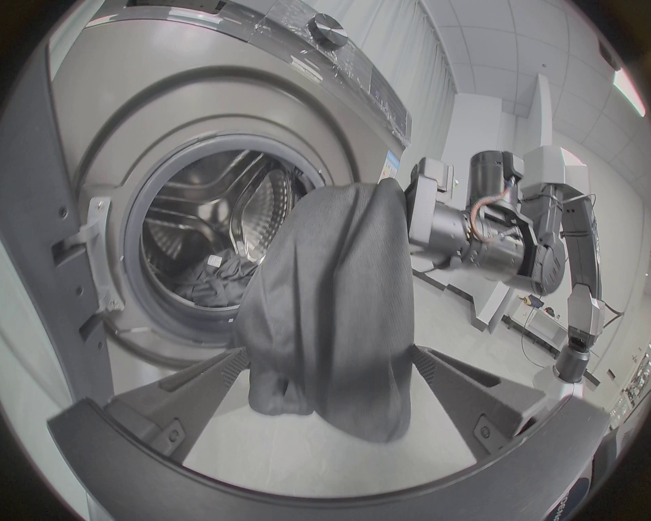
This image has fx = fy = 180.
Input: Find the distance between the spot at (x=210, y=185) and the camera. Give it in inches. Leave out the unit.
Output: 14.6
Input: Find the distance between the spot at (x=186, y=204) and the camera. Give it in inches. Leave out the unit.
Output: 13.8
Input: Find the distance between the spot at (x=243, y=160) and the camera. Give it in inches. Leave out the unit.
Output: 16.2
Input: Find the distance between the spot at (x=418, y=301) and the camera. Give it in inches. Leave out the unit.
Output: 59.7
